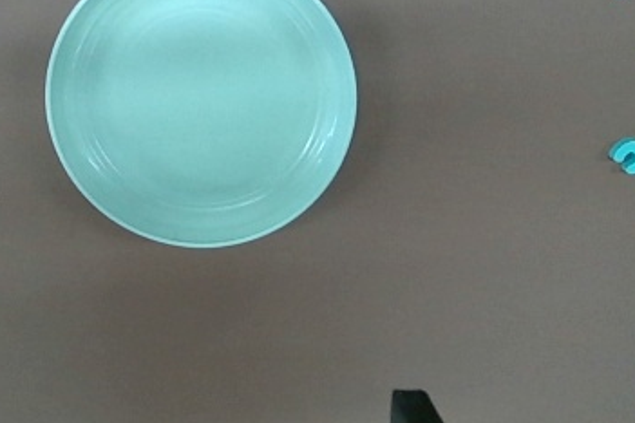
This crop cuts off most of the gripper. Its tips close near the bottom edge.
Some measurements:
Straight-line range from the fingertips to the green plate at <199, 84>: 31 centimeters.
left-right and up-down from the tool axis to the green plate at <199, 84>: Left: 1 centimeter, then up: 7 centimeters.
